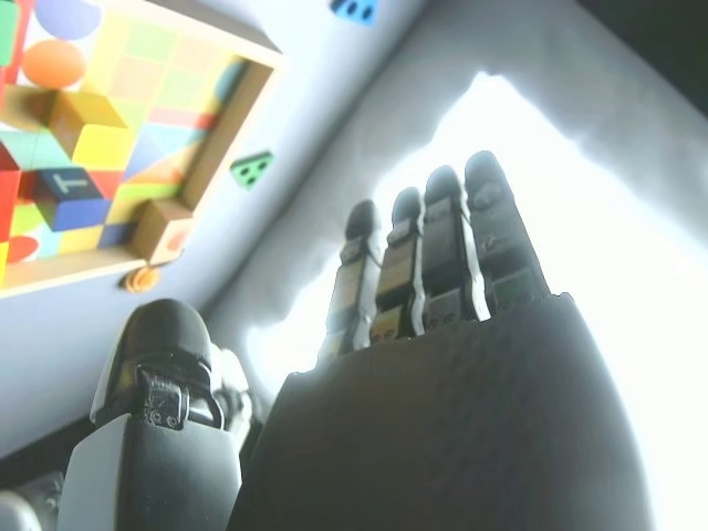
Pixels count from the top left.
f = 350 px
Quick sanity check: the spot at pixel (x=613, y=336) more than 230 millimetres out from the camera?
yes
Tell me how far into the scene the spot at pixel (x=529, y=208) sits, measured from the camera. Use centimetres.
54.3 centimetres
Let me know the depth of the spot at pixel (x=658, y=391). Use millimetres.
516 millimetres
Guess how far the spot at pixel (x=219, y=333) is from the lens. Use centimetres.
81.9 centimetres
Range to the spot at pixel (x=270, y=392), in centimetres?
78.7 centimetres
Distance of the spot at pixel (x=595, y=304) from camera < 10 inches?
no
